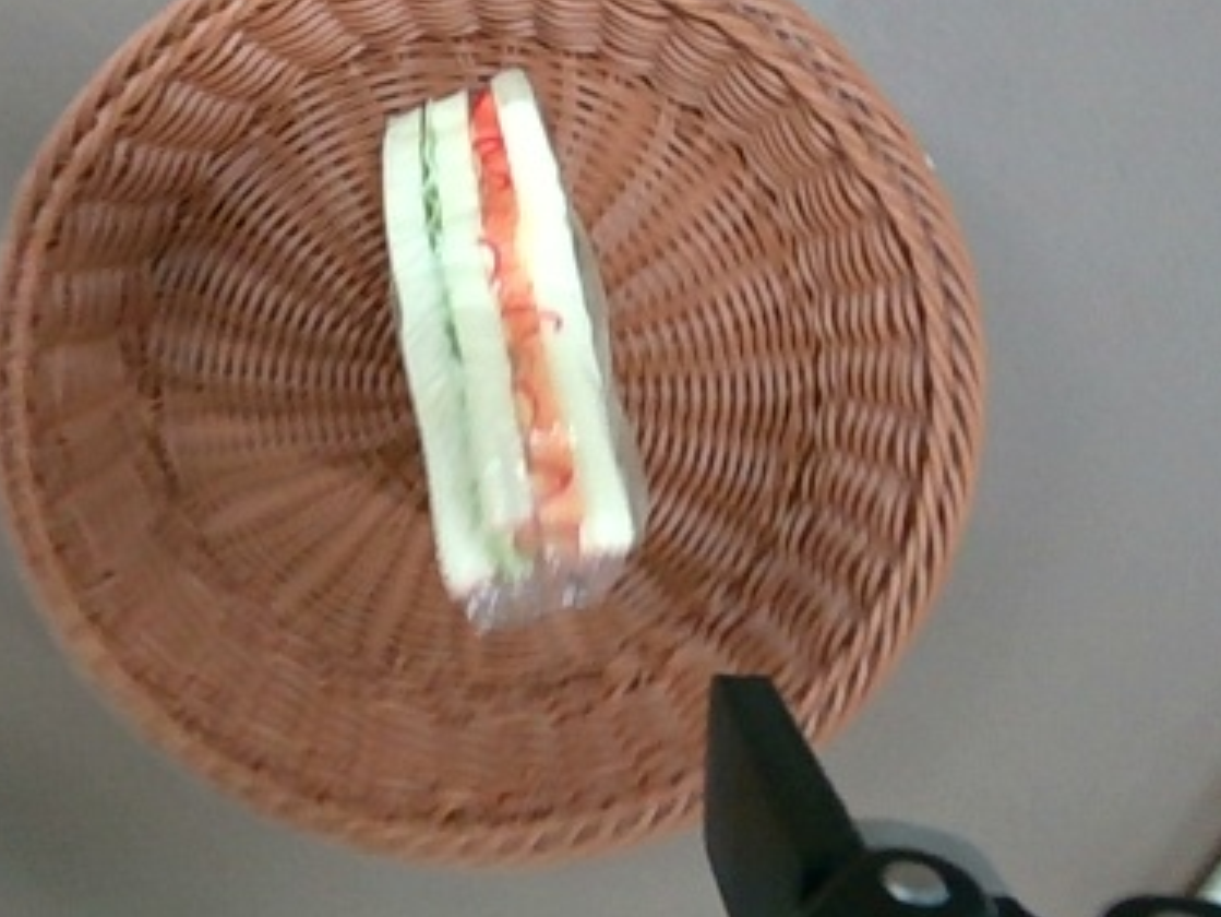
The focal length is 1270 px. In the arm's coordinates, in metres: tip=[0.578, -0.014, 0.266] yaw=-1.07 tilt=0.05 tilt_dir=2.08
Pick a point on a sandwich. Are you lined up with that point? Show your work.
Sandwich: pixel (505, 348)
Going straight down, the gripper lands at: (417, 383)
Error right in the picture ≈ 0.022 m
Error up in the picture ≈ 0.009 m
Picture right, in the arm's axes = (cos(yaw), sin(yaw)) = (cos(-1.07), sin(-1.07)) = (0.480, -0.877)
Picture up, in the arm's axes = (-sin(yaw), cos(yaw)) = (0.877, 0.480)
Move = error right * picture right + error up * picture up = 0.022 * (0.480, -0.877) + 0.009 * (0.877, 0.480) = (0.018, -0.015) m
Target = tip + move = (0.578, -0.014) + (0.018, -0.015) = (0.596, -0.029) m
Distance to move = sqrt(0.018^2 + (-0.015)^2) = 0.023 m
Lined up (within 0.02 m)? 0.023 >= 0.02, so no
